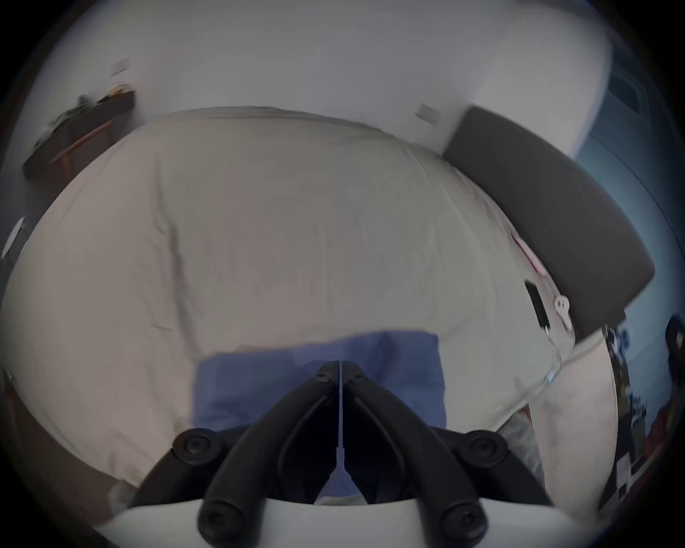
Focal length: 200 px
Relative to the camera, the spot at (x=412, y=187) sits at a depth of 0.550 m.
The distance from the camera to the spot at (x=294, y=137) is 0.599 m.
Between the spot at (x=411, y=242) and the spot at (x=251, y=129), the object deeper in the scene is the spot at (x=251, y=129).
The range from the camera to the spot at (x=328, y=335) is 0.223 m.
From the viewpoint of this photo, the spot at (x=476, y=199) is 0.713 m away.
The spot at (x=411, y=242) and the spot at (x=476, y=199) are 0.621 m apart.
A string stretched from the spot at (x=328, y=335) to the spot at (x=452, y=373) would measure 0.176 m.
